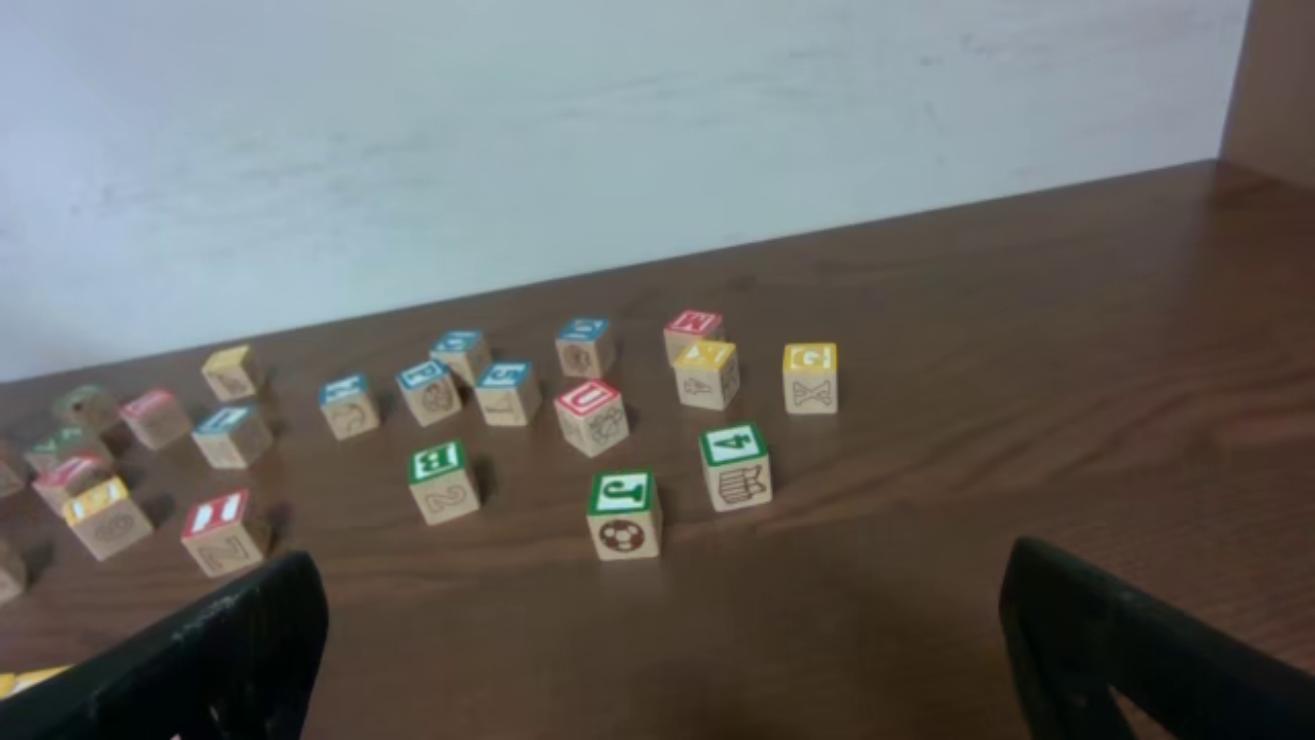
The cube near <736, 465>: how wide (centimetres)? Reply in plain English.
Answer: The physical width of the cube near <736, 465> comes out to 3.0 cm.
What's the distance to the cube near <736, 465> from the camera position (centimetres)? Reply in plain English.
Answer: The cube near <736, 465> appears at a camera distance of 32.1 cm.
